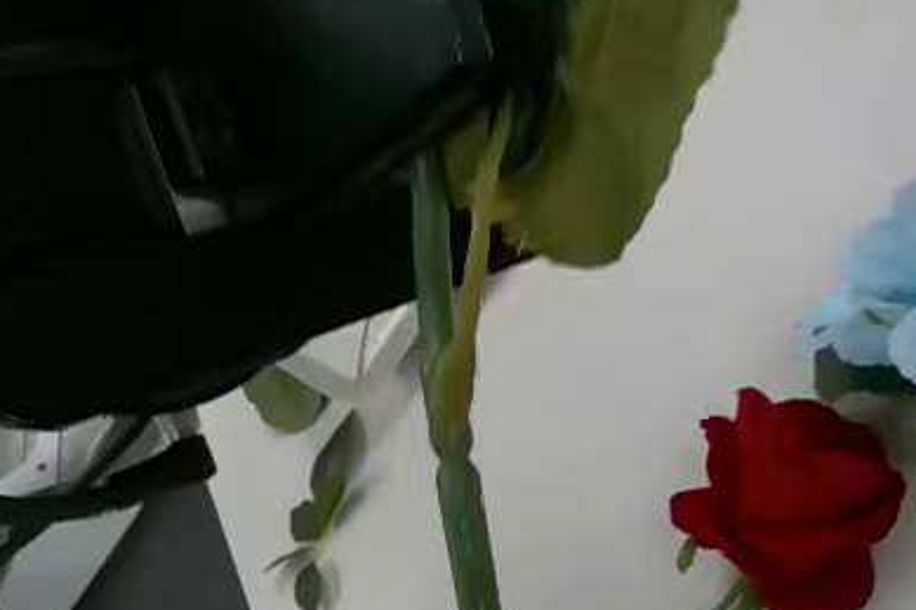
1. Wider than 30 mm? I mean the red flower seen at (804, 505). Format: JSON
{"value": true}
